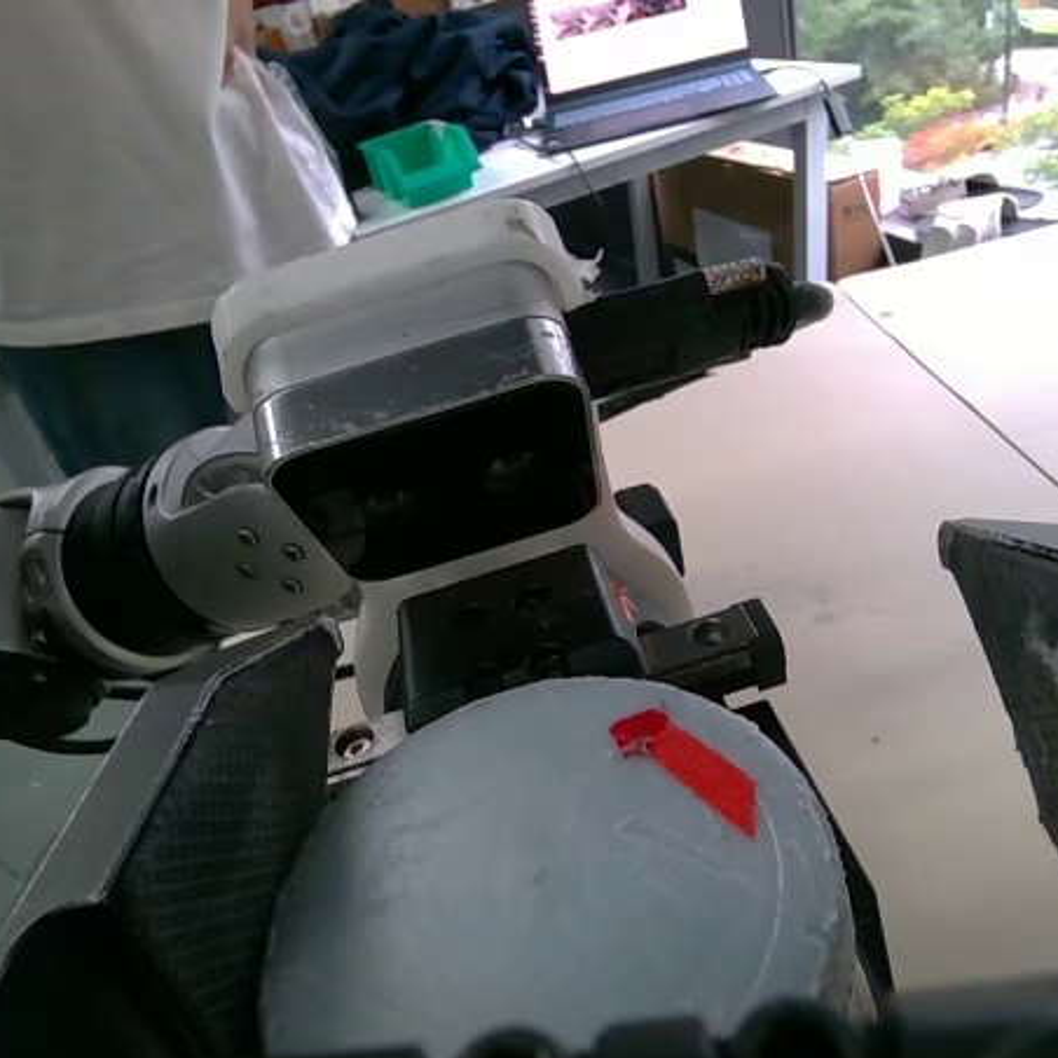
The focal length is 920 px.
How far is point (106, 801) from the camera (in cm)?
6.7
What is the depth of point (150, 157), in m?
0.895
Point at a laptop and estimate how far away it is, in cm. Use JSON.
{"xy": [672, 71], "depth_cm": 137.0}
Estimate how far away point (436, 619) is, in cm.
14.1
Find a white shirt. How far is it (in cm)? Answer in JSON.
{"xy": [111, 186], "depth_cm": 89.6}
